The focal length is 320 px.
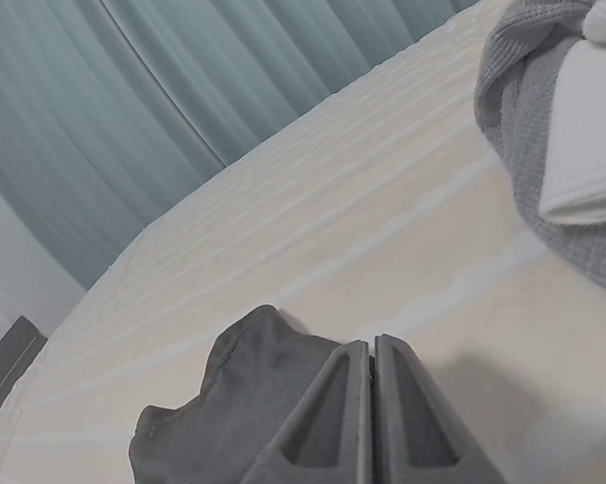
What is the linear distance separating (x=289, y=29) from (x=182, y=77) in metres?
0.512

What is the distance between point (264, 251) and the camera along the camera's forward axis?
31.9 cm

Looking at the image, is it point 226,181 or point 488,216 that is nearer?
point 488,216

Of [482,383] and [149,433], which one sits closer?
[482,383]

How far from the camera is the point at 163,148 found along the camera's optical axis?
4.812 feet

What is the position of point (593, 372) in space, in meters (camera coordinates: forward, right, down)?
(0.074, 0.086, 0.046)

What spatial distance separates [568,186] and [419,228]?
4.60 inches

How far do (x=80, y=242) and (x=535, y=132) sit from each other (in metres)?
2.460

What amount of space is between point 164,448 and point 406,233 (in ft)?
0.602

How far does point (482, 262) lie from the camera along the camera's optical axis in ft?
0.448

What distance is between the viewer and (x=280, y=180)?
0.492 meters

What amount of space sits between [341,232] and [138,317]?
349mm

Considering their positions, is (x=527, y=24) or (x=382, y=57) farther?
(x=382, y=57)

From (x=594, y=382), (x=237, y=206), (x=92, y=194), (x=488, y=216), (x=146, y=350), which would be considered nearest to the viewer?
(x=594, y=382)

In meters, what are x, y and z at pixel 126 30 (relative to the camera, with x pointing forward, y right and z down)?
(1.161, -0.818, -0.867)

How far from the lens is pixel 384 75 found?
643 millimetres

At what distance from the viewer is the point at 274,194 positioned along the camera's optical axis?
17.80 inches

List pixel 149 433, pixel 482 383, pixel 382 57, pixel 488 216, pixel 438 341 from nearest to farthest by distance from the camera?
1. pixel 482 383
2. pixel 438 341
3. pixel 488 216
4. pixel 149 433
5. pixel 382 57

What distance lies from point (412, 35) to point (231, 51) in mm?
730

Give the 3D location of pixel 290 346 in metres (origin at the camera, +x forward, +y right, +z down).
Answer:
(0.169, -0.007, 0.054)

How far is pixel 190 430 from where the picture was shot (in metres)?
0.163

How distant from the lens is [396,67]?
627mm

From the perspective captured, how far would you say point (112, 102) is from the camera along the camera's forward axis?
1.378 m
